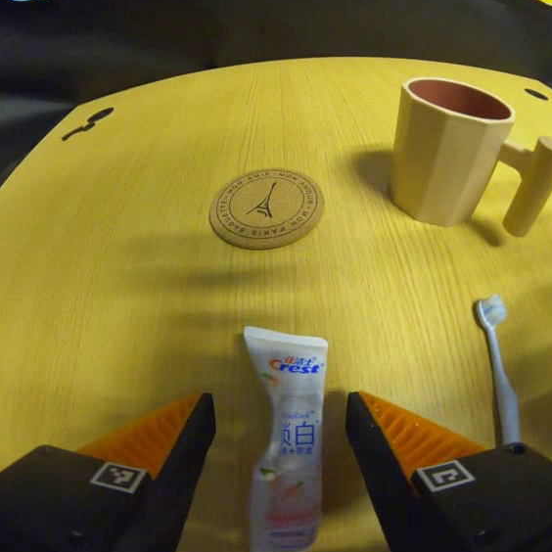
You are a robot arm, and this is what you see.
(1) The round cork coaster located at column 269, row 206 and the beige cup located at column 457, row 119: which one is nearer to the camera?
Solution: the beige cup
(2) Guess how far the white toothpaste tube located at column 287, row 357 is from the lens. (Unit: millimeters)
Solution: about 143 mm
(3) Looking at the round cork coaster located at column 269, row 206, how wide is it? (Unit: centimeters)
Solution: about 8.6 cm
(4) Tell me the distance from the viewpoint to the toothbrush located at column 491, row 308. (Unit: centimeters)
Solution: about 15.0 cm
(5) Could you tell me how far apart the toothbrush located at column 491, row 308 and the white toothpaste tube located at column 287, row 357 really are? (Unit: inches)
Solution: about 4.8 in
